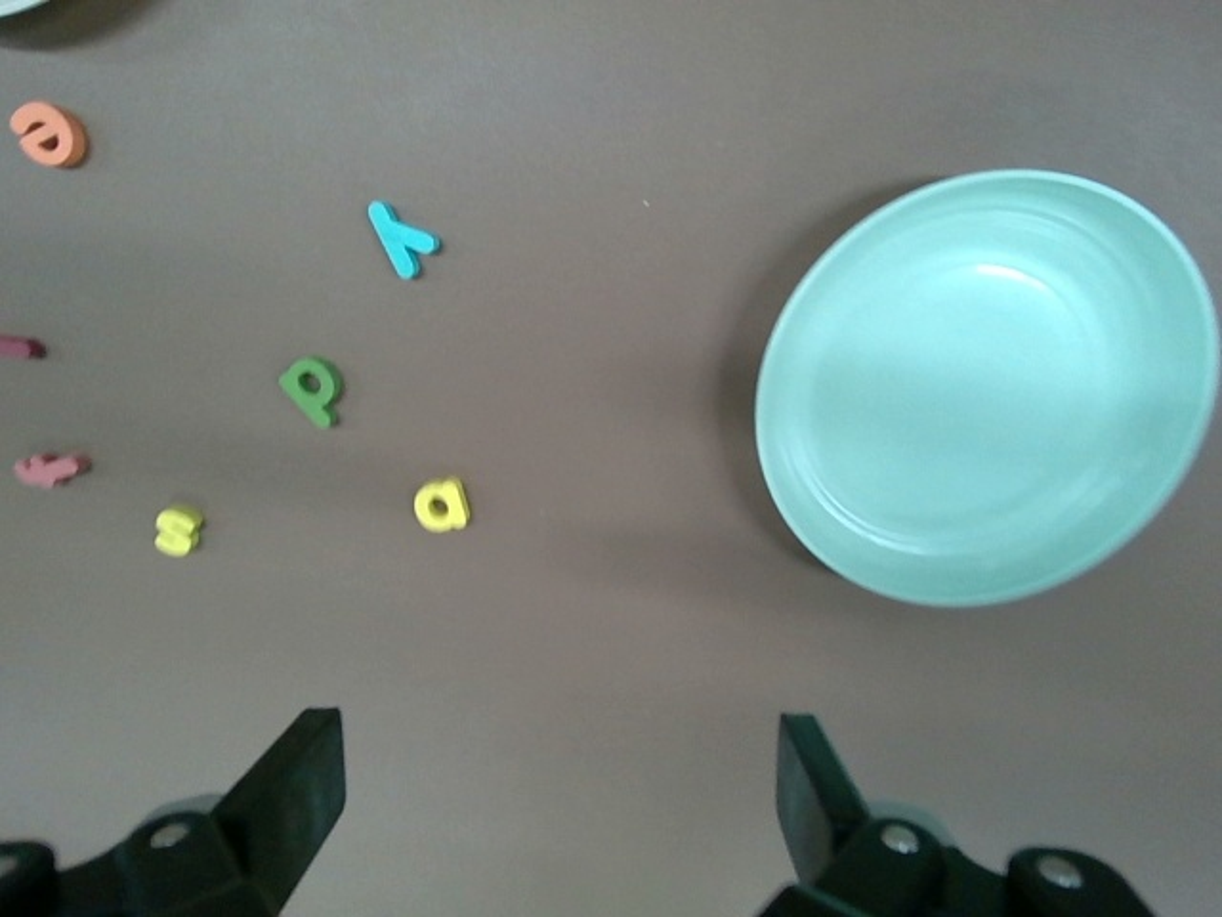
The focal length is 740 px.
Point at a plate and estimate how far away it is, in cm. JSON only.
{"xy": [993, 383], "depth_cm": 34.3}
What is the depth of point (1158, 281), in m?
0.312
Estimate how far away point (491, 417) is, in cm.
36.6
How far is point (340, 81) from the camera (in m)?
0.318
